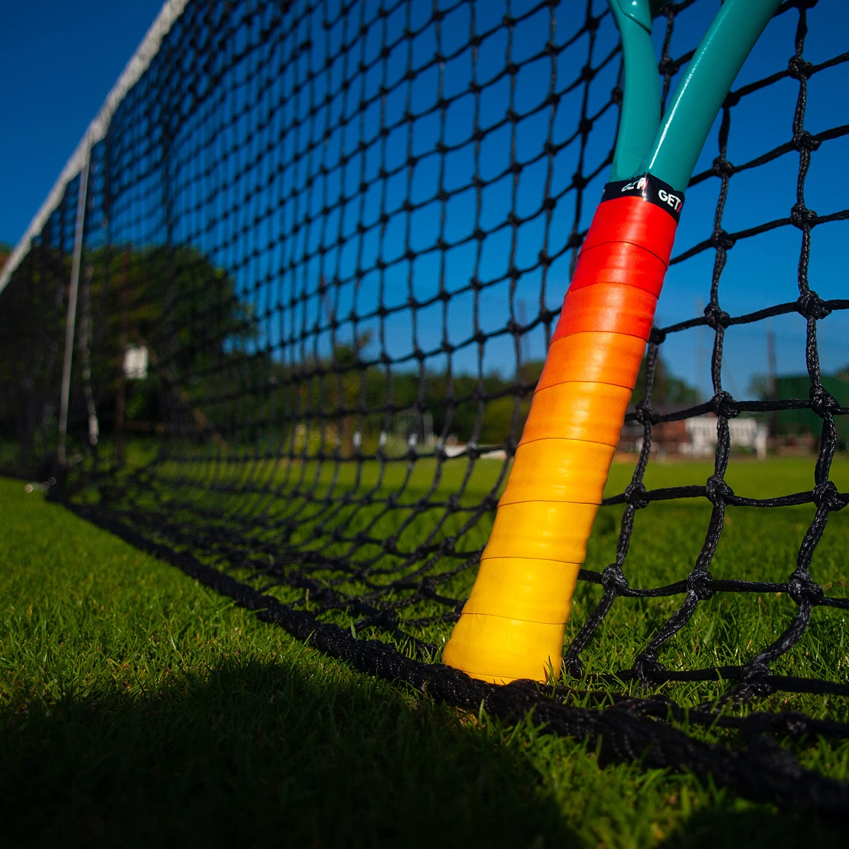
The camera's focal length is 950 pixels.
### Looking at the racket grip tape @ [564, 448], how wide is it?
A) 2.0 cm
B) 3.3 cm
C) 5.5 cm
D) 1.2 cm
B

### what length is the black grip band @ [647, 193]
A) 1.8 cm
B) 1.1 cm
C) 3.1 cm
C

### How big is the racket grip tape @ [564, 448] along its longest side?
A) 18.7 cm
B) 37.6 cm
A

